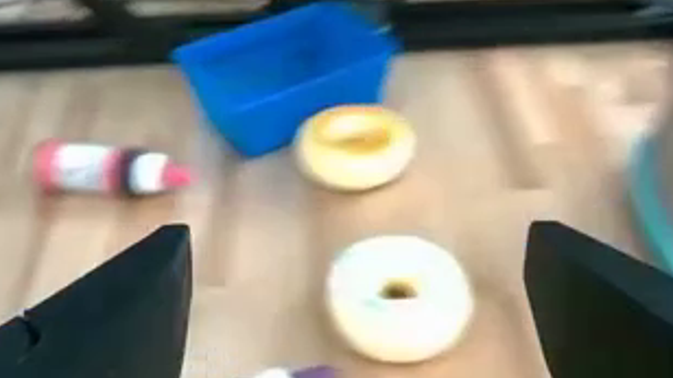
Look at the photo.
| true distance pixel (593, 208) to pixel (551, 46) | 22.7 cm |
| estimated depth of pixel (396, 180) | 52.7 cm |
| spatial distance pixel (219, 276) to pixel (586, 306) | 38.5 cm |
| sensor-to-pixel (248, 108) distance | 51.4 cm |
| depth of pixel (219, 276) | 45.8 cm |
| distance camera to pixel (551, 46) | 66.9 cm |
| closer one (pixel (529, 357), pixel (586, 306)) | pixel (586, 306) |
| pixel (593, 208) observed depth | 49.7 cm |
